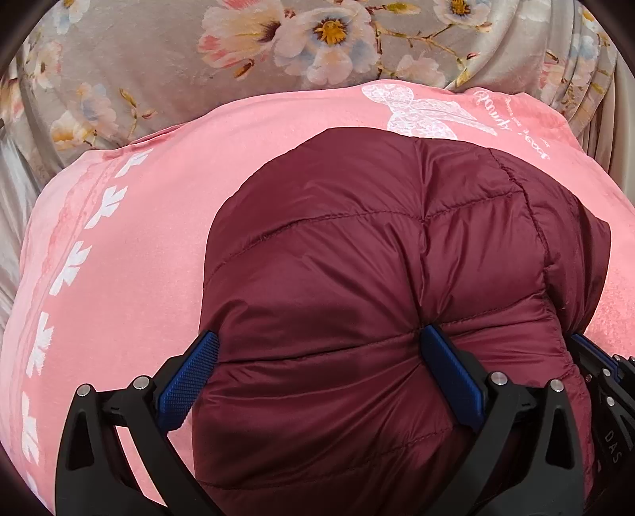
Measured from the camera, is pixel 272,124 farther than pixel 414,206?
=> Yes
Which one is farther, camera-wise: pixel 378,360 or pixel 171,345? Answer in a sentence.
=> Of the pair pixel 378,360 and pixel 171,345, the one farther out is pixel 171,345.
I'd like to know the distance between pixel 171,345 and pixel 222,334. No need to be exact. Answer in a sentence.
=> Pixel 222,334 lies at a distance from pixel 171,345 of about 9cm.
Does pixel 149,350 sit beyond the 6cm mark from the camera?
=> Yes
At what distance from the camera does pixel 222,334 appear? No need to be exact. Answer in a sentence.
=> Relative to the camera, pixel 222,334 sits at a depth of 10cm.
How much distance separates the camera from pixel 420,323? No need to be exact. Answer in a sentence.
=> Pixel 420,323 lies at roughly 10cm from the camera.
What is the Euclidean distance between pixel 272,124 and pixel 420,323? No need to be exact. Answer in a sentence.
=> A straight line from pixel 272,124 to pixel 420,323 would be 37cm long.
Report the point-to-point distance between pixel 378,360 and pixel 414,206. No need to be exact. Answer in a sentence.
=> Measured point to point, pixel 378,360 and pixel 414,206 are 7cm apart.
